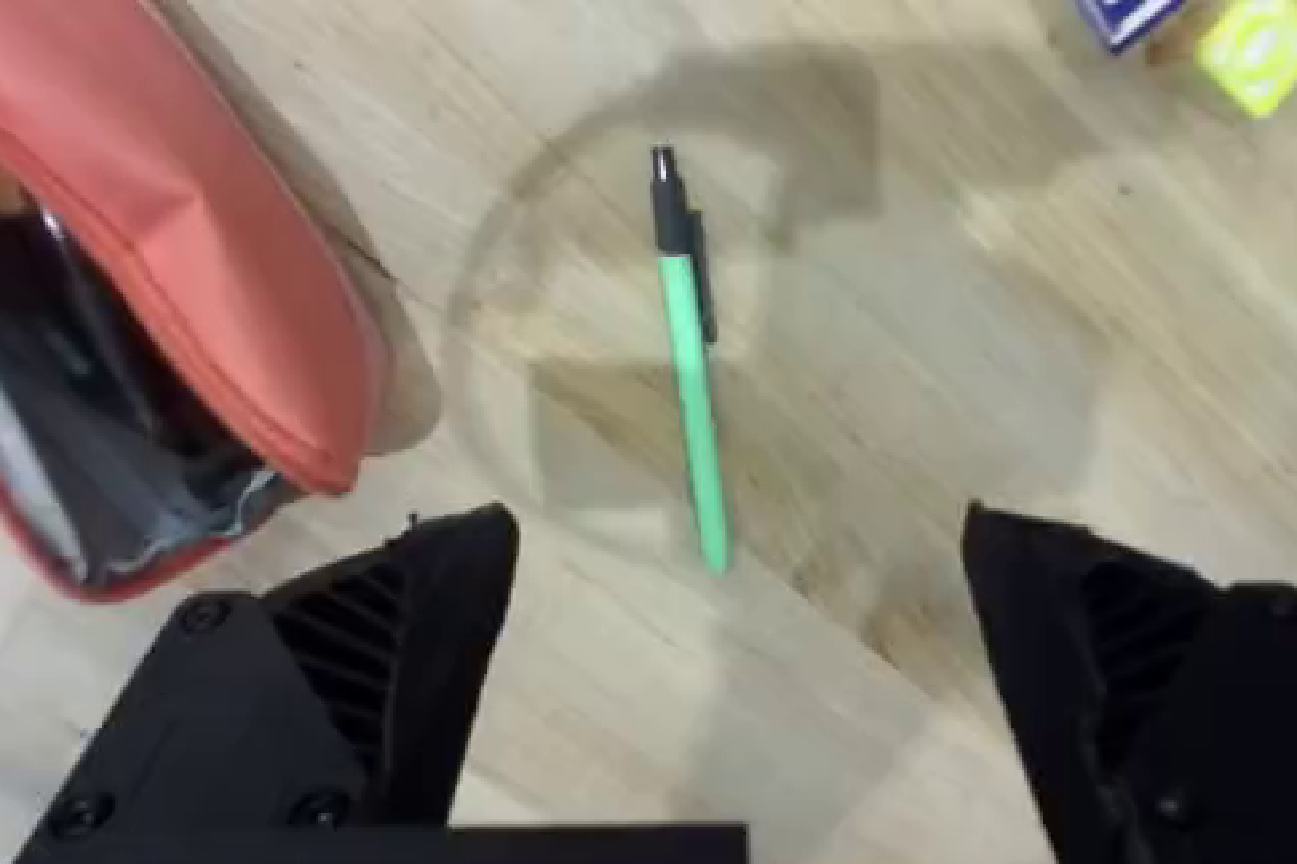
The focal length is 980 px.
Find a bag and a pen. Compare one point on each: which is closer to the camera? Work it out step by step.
Bag: at (137, 298), depth ≈ 24.0 cm
Pen: at (691, 399), depth ≈ 32.7 cm
Depths: 24.0 < 32.7
Closer: bag
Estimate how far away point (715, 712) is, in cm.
37.3
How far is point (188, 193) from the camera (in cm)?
23.9
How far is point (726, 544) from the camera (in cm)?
34.6
